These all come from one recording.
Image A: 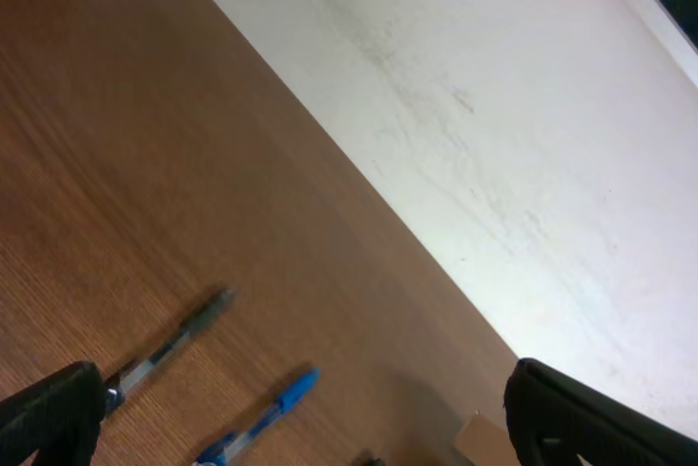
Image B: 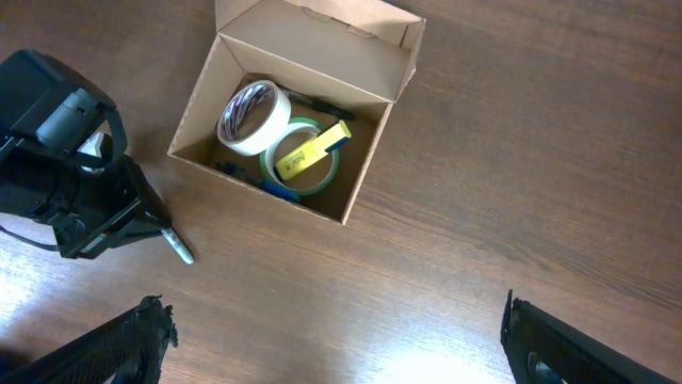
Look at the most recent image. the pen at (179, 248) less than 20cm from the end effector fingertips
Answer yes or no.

no

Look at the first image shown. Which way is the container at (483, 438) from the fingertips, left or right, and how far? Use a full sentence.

Measured sideways from the fingers, the position of the container at (483, 438) is 15cm to the right.

